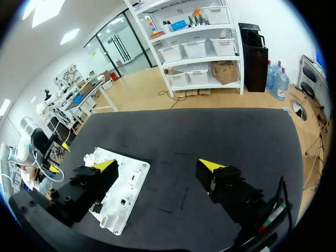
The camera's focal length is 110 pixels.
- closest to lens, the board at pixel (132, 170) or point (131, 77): board at pixel (132, 170)
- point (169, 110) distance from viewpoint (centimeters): 43.1
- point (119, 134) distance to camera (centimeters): 44.7
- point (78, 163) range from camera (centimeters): 43.6
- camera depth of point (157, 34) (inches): 41.8
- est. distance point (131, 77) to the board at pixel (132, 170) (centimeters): 336.9
